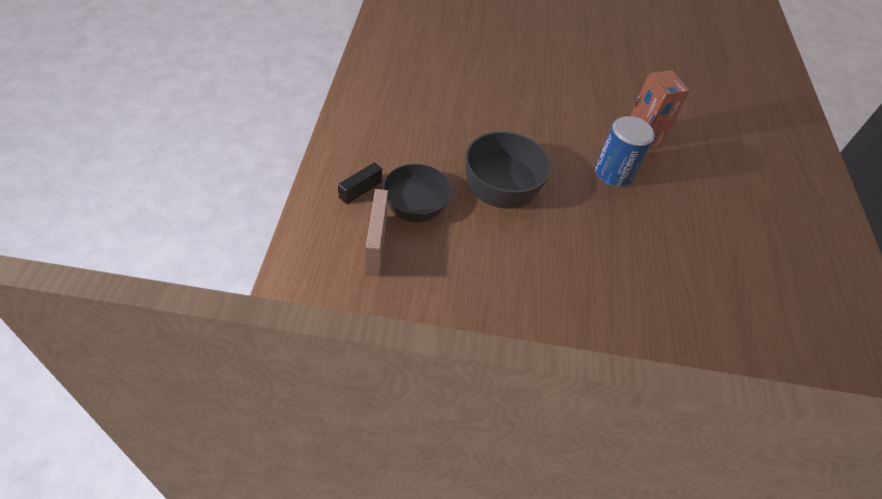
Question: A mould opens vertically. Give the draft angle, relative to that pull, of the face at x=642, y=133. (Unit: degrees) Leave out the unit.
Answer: 90

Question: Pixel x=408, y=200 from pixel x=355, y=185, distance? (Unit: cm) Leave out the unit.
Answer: 9

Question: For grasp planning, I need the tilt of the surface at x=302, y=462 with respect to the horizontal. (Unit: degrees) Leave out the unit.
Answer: 90

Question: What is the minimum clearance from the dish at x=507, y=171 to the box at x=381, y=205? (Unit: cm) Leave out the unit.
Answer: 15

